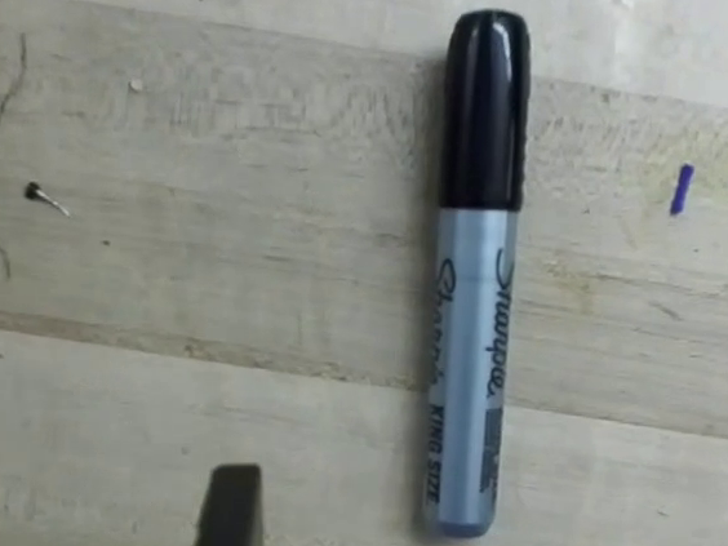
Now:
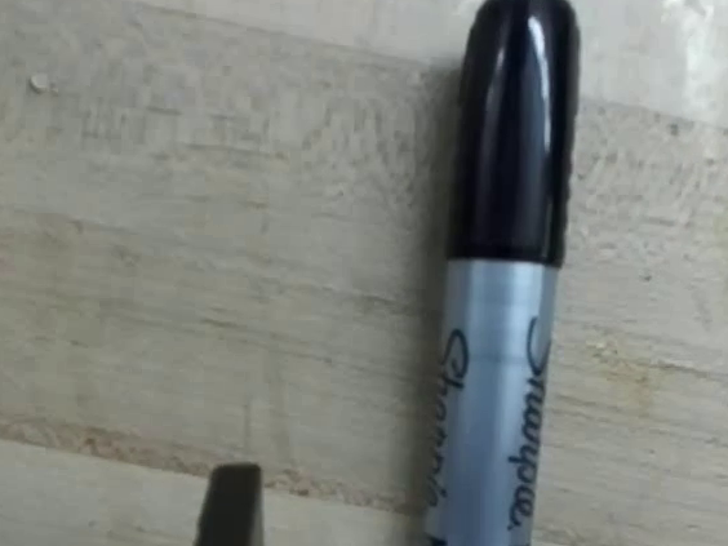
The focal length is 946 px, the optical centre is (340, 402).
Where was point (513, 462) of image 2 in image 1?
[488, 351]
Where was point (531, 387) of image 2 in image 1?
[500, 298]
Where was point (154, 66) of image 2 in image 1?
[219, 69]
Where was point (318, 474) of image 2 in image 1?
[351, 364]
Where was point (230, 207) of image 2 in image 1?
[280, 172]
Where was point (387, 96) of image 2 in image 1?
[392, 82]
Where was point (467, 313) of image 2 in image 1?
[454, 247]
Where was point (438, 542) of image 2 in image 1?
[438, 408]
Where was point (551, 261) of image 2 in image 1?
[512, 208]
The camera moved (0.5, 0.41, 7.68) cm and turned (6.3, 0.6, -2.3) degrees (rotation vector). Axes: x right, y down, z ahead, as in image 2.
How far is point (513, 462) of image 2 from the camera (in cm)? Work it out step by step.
Same point in image 1: (488, 351)
Lens distortion: small
Corrected for the turn = (488, 351) rotated by (-6.3, -0.6, 2.3) degrees = (478, 461)
Disparity in x = 478 − 513 = -35 px
Pixels from centre = 478 − 340 = 138 px
Depth = (focal length × move right − pixels from centre × move ahead) / disparity = (946 × 0.5 − 138 × 7.68) / (-35) = (473 − 1059.84) / (-35) = -586.84 / (-35) = 16.8 cm
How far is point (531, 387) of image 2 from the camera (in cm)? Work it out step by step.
Same point in image 1: (500, 298)
Lens distortion: small
Corrected for the turn = (500, 298) rotated by (-6.3, -0.6, 2.3) degrees = (491, 409)
Disparity in x = 491 − 531 = -40 px
Pixels from centre = 491 − 340 = 151 px
Depth = (focal length × move right − pixels from centre × move ahead) / disparity = (946 × 0.5 − 151 × 7.68) / (-40) = (473 − 1159.68) / (-40) = -686.68 / (-40) = 17.2 cm
